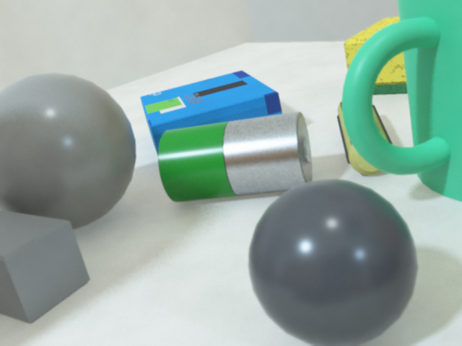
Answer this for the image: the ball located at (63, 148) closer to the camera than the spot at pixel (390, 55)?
no

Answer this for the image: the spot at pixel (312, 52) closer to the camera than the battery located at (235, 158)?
no

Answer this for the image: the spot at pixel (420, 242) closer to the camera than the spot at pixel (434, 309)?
no

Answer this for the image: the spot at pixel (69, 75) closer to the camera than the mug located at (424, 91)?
no

